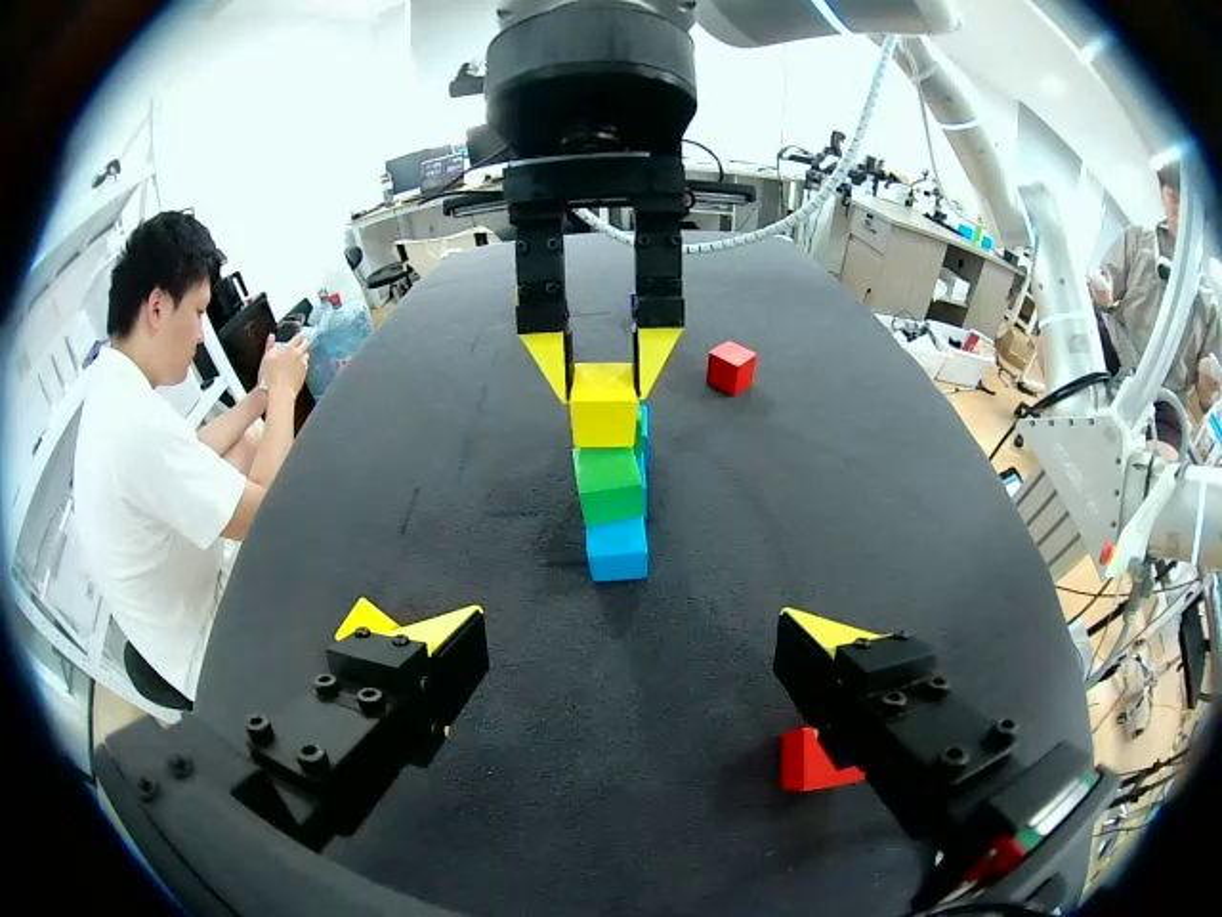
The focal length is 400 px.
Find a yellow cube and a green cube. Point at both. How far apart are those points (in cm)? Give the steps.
Yellow cube: at (600, 400), depth ≈ 18.0 cm
Green cube: at (608, 472), depth ≈ 19.6 cm
Difference in the image plane ≈ 3.3 cm
Depth difference = 19.6 − 18.0 = 1.6 cm
Distance = √(difference in the image plane² + depth difference²) = √(3.3² + 1.6²) = 3.7 cm
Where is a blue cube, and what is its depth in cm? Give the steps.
Position in the image: (617, 549)
Opposite edges: (589, 555), (646, 548)
Apparent size = √((646 − 589)² + (555 − 548)²) = 57 px
True size ≈ 2.9 cm
Distance from the camera = focal length × true size ÷ apparent size = 400 × 2.9 ÷ 57 = 20.4 cm
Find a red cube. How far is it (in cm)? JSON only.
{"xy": [732, 363], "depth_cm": 30.7}
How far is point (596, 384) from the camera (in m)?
0.188
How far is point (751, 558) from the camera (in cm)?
22.6
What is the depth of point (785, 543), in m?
0.231
